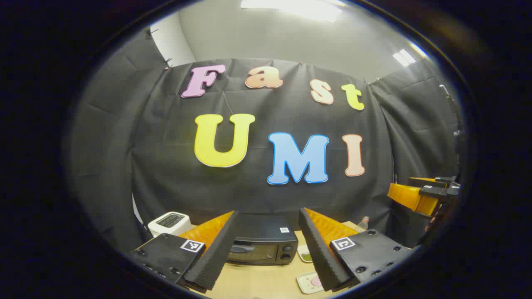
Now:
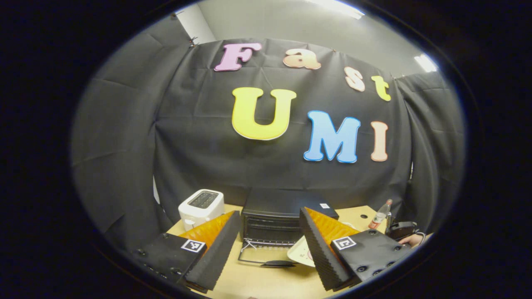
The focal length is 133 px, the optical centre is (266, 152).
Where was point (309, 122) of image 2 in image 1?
[271, 145]
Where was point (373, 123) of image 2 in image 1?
[344, 137]
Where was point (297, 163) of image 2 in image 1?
[261, 188]
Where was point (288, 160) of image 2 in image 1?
[252, 185]
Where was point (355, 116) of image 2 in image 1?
[322, 133]
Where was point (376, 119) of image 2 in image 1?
[348, 132]
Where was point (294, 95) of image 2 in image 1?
[253, 119]
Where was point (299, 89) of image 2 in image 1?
[259, 111]
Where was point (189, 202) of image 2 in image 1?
[158, 222]
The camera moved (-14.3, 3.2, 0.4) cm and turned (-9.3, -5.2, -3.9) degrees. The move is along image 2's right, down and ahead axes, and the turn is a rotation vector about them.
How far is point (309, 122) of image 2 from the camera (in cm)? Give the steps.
Same point in image 1: (271, 145)
Lens distortion: too large to triangulate
Estimated depth: about 68.0 cm
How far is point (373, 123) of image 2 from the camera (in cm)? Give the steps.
Same point in image 1: (344, 137)
Lens distortion: too large to triangulate
Estimated depth: about 66.0 cm
